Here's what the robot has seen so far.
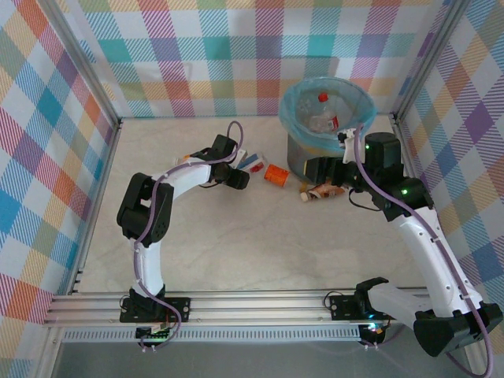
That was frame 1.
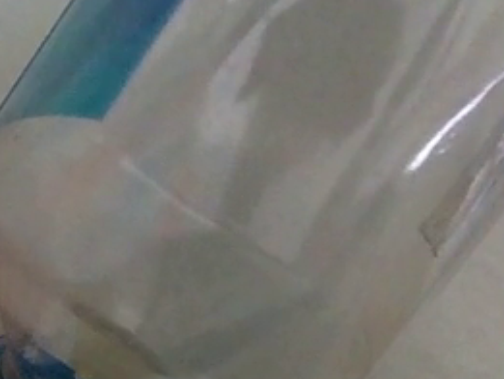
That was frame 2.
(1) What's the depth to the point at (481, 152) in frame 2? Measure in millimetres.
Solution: 89 millimeters.
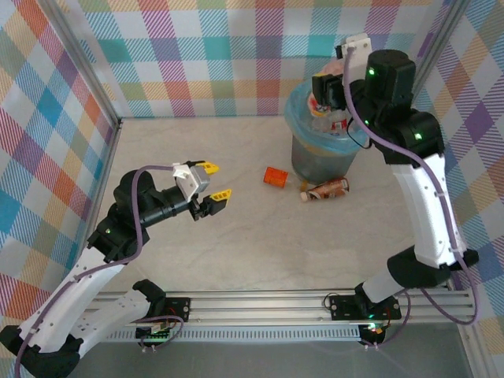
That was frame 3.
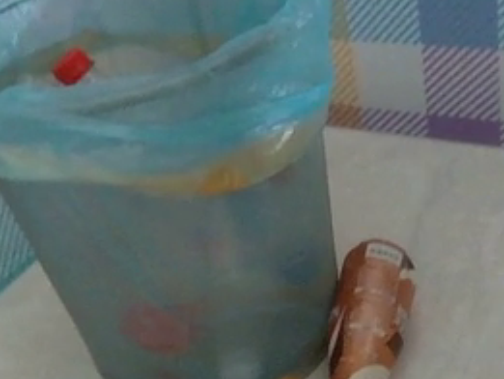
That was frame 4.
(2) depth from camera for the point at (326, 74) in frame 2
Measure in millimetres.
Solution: 86 millimeters.
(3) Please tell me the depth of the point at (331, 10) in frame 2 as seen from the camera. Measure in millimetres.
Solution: 85 millimeters.
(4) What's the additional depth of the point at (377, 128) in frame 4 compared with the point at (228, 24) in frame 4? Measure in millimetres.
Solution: 336 millimeters.
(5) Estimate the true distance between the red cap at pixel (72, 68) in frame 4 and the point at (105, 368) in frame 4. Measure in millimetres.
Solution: 235 millimeters.
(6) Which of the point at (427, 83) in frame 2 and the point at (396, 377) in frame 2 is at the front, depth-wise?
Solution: The point at (427, 83) in frame 2.
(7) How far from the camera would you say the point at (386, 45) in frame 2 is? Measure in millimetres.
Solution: 86 millimeters.
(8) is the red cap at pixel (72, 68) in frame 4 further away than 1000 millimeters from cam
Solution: No.
